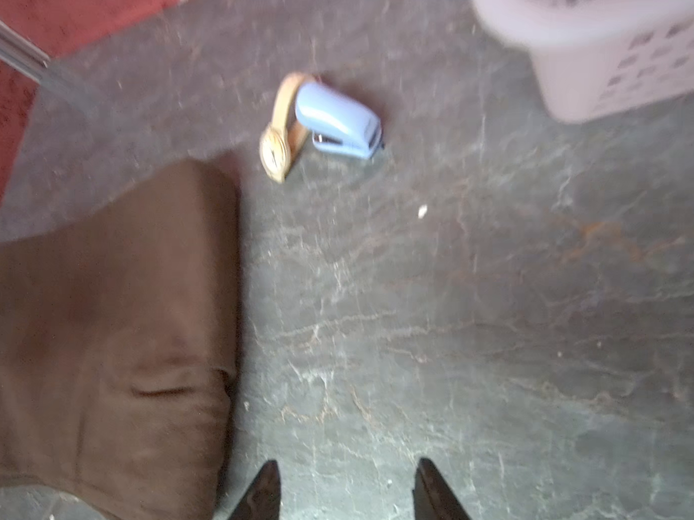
Query: To make more packing room between the gripper and the tan wristwatch, which direction should the tan wristwatch be pushed, as seen from the camera, left or right?
A: right
B: left
Result: B
Query: If this photo were mirrored horizontally, on which side of the tan wristwatch would the gripper appear, right or left?
A: left
B: right
Result: A
Query: Seen through the front of a slide of this image, which side holds the basket near (620, 52), right or left?
A: right
B: left
Result: A
